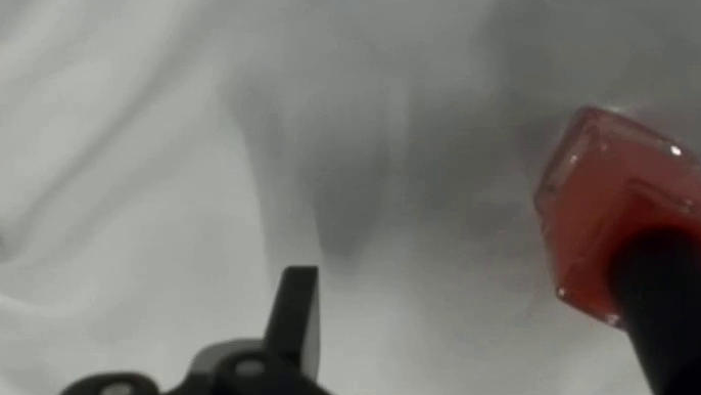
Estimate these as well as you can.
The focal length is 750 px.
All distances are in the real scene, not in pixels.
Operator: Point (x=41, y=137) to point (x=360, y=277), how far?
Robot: about 82 millimeters
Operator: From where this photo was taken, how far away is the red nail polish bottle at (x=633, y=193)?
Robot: about 124 millimeters
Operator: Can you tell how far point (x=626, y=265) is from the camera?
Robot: about 122 millimeters
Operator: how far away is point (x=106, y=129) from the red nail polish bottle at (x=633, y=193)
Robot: about 117 millimeters
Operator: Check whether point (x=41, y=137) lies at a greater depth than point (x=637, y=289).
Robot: yes
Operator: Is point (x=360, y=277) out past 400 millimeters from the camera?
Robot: no
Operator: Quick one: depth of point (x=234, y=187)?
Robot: about 178 millimeters
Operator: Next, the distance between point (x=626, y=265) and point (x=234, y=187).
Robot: about 93 millimeters
